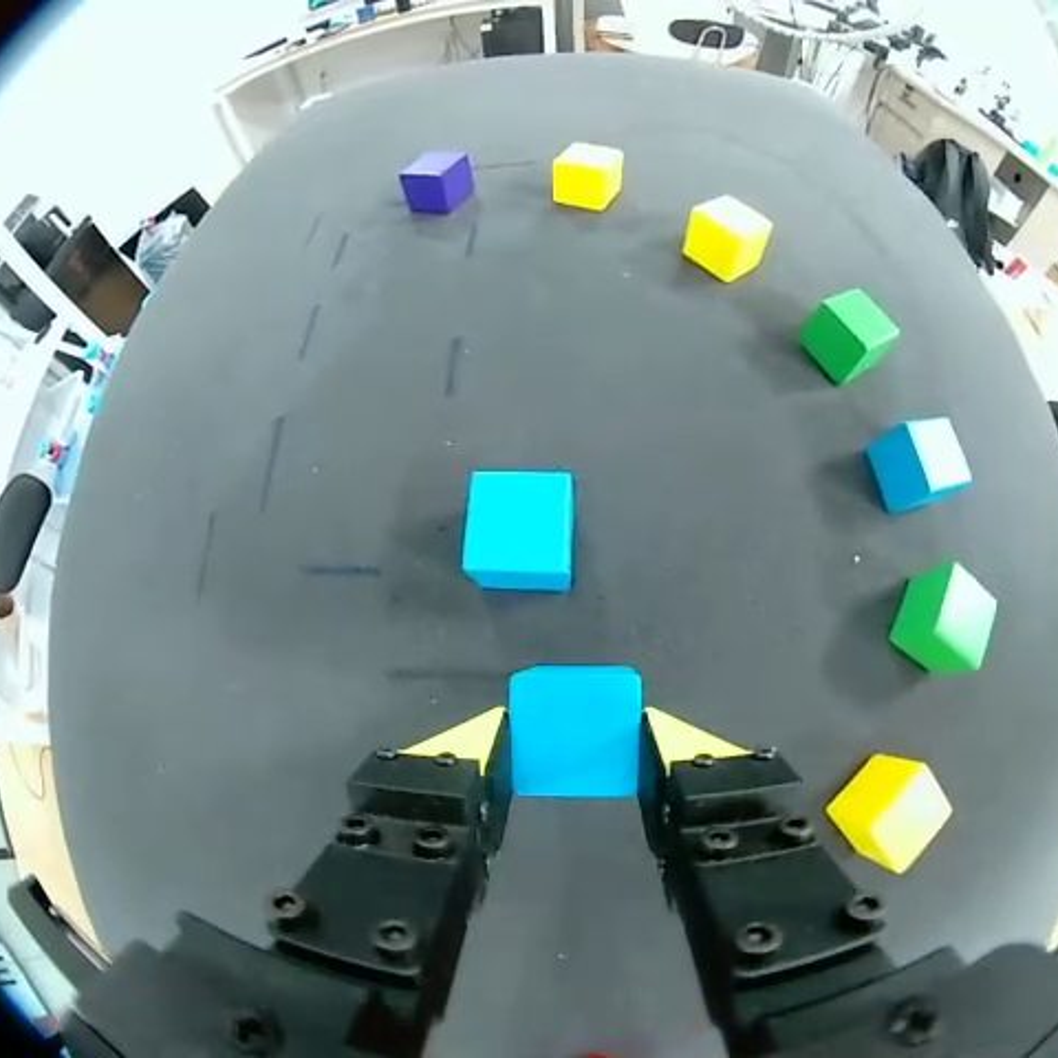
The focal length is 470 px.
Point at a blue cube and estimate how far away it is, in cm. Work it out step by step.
Location: (521, 508)
Edges: (466, 531), (571, 531)
Span in the image = 571 − 466 = 105 px
Actual span ≈ 3.0 cm
Depth = focal length × actual span ÷ span in the image = 470 × 3.0 ÷ 105 = 13.4 cm
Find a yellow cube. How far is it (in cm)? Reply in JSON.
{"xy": [726, 232], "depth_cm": 17.0}
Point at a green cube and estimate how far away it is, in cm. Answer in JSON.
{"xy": [849, 331], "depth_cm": 15.4}
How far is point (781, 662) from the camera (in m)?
0.148
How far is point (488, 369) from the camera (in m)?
0.182
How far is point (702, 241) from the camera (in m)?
0.185
